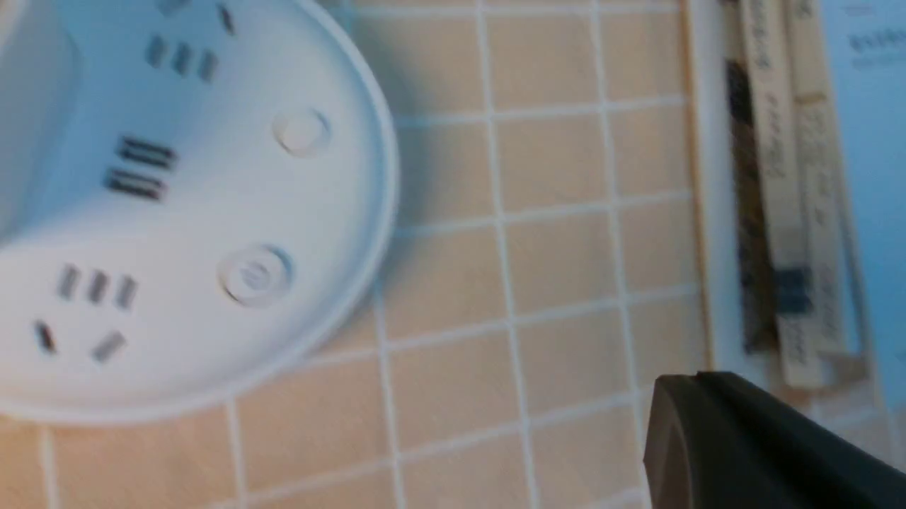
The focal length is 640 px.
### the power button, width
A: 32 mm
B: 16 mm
B

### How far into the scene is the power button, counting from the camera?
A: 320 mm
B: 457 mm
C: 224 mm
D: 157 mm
D

